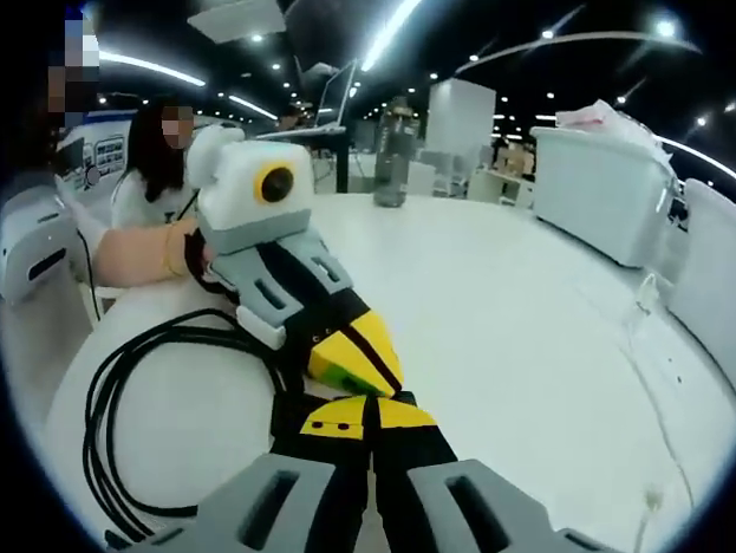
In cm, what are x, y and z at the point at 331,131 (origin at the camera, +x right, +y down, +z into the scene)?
(-11.2, -42.6, 64.4)

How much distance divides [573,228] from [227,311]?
0.72m

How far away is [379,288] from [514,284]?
15.9 centimetres

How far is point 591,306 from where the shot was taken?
0.21 metres

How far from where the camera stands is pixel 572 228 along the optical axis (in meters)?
0.47

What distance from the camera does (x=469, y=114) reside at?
12.590ft

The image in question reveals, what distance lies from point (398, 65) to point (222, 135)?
18.111 feet

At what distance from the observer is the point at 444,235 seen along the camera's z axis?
382mm

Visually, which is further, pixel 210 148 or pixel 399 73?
pixel 399 73

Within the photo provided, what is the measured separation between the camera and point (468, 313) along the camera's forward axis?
0.670 feet

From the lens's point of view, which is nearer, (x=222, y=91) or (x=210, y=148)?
(x=210, y=148)

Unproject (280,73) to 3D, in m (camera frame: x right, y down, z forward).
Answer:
(-1.860, -4.171, 3.652)

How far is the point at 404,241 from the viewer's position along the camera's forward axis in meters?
0.35

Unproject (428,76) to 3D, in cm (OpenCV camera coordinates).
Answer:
(120.6, -422.3, 389.0)

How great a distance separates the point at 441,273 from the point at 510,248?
0.18 m

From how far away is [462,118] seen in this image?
12.712ft

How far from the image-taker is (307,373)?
142mm

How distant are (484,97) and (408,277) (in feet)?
18.03

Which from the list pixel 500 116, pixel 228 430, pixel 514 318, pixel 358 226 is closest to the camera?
pixel 228 430

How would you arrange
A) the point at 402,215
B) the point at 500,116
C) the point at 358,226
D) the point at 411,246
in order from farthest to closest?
1. the point at 500,116
2. the point at 402,215
3. the point at 358,226
4. the point at 411,246

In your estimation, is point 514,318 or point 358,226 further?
point 358,226

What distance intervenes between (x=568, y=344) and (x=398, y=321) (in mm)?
157

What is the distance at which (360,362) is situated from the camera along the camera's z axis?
0.12 metres
